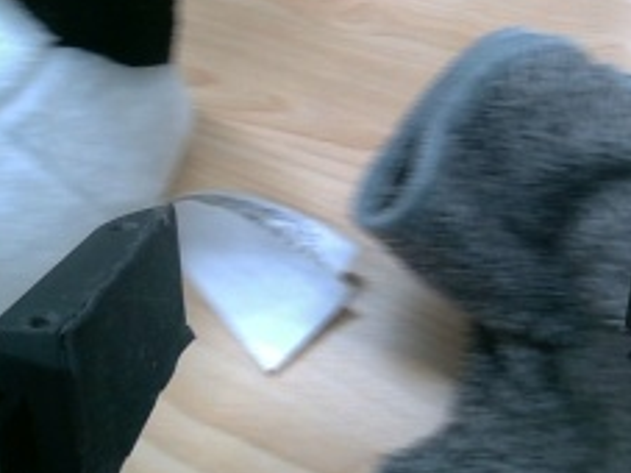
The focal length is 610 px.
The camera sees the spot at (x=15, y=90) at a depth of 0.155 metres.
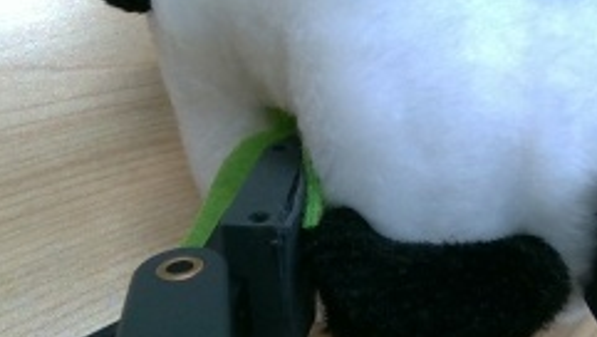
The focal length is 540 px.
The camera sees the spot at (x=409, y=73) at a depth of 0.077 metres.
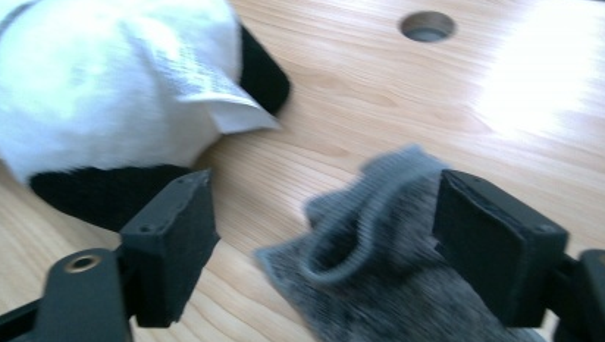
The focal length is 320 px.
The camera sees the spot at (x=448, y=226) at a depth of 0.089 metres.
